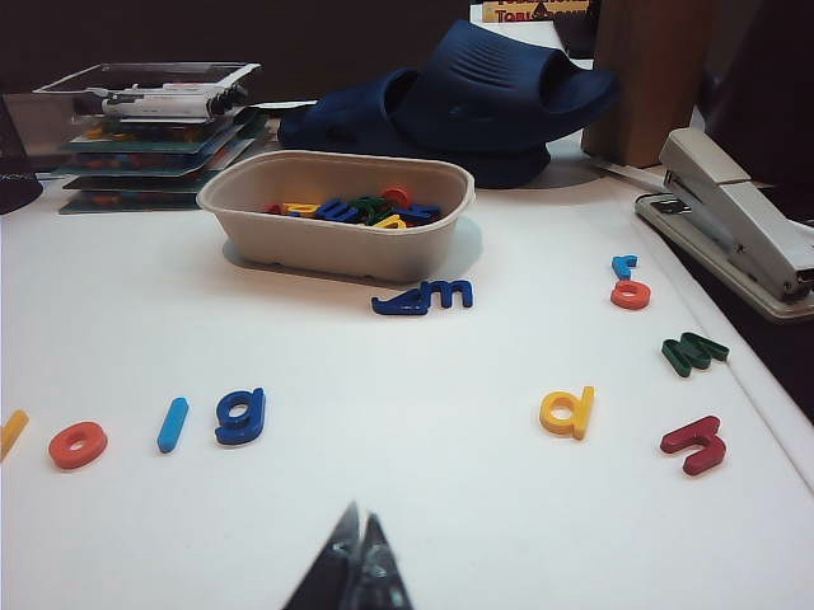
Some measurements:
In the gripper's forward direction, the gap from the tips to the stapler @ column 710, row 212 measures 12 inches.
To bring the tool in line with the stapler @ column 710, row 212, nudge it right.
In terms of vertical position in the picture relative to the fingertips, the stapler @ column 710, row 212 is further up.
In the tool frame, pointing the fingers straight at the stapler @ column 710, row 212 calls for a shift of 8 inches to the right and 3 inches down.
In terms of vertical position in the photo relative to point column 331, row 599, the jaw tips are further up.
